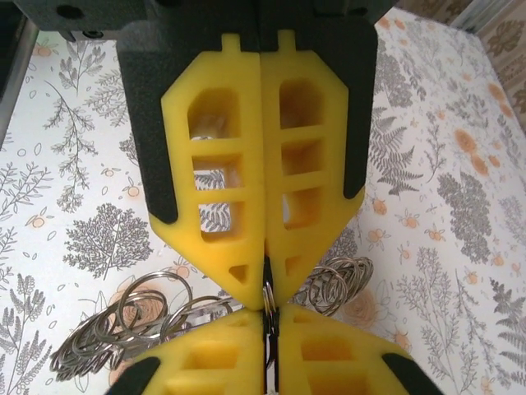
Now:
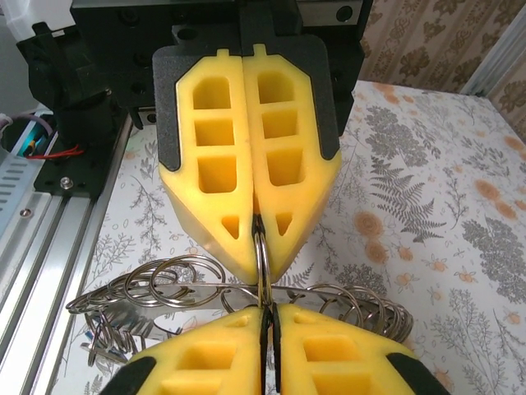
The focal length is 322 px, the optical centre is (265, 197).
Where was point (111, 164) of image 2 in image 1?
[13, 61]
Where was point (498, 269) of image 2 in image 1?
[465, 227]
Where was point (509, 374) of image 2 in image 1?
[461, 332]
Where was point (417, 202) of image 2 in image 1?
[397, 148]
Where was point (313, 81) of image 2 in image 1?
moved
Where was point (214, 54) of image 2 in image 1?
moved
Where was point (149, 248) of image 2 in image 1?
[73, 185]
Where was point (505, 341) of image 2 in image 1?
[461, 300]
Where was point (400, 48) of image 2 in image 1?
out of view
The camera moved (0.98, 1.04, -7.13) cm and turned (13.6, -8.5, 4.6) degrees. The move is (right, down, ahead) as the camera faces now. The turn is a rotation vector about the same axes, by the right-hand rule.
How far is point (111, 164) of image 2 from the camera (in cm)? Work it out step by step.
Same point in image 1: (13, 61)
Lens distortion: small
Corrected for the turn = (13, 61) rotated by (-13.6, 8.5, -4.6) degrees = (88, 168)
Disparity in x = 88 - 111 = -23 px
Pixels from centre = 88 - 265 = -177 px
Depth = (focal length * move right - pixels from centre * move ahead) / disparity = (322 * 0.98 - (-177) * (-7.13)) / (-23) = (315.56 - 1262.01) / (-23) = -946.45 / (-23) = 41.1 cm
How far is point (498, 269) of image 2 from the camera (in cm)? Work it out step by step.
Same point in image 1: (465, 227)
Lens distortion: small
Corrected for the turn = (465, 227) rotated by (-13.6, 8.5, -4.6) degrees = (557, 294)
Disparity in x = 557 - 498 = 59 px
Pixels from centre = 557 - 265 = 292 px
Depth = (focal length * move right - pixels from centre * move ahead) / disparity = (322 * 0.98 - 292 * (-7.13)) / 59 = (315.56 - (-2081.96)) / 59 = 2397.52 / 59 = 40.6 cm
